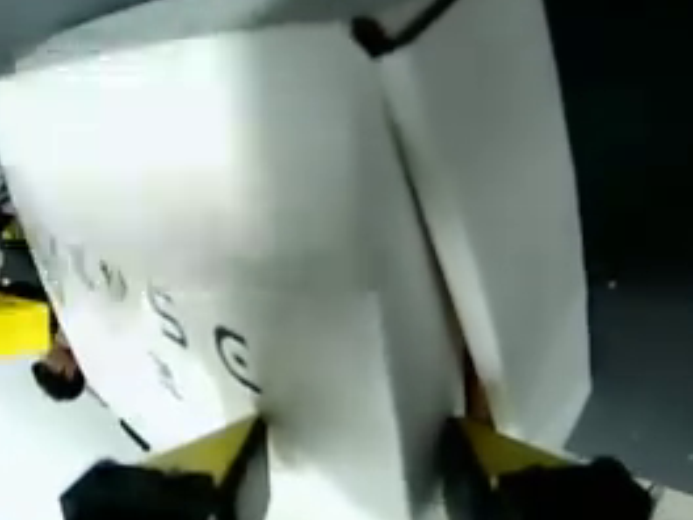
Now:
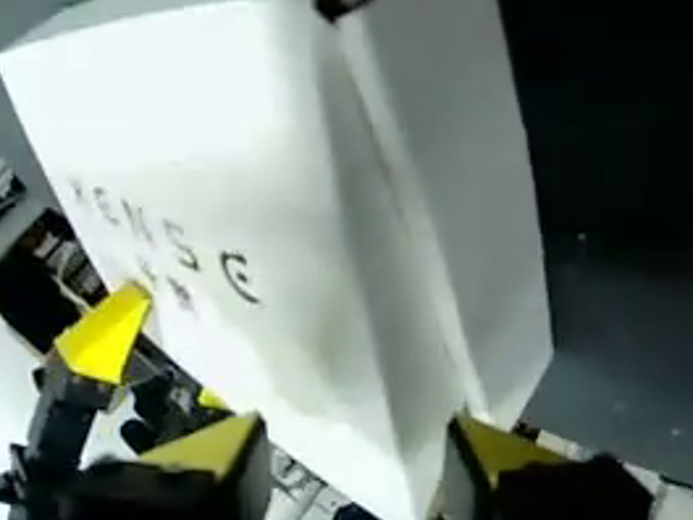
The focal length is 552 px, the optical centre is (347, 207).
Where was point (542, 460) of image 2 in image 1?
on the gripper
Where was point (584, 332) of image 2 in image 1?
[605, 366]
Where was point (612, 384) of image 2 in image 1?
[631, 412]
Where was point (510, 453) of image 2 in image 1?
on the gripper
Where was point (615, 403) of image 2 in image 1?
[632, 427]
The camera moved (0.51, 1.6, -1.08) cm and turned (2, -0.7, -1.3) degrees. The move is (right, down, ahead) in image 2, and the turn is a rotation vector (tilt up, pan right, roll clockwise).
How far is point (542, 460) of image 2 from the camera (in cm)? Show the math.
Same point in image 1: it moves with the camera, so can't triangulate
Depth ≈ 8.2 cm
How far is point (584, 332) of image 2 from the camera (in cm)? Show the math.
Same point in image 1: (605, 366)
Lens distortion: too large to triangulate
Depth ≈ 15.5 cm
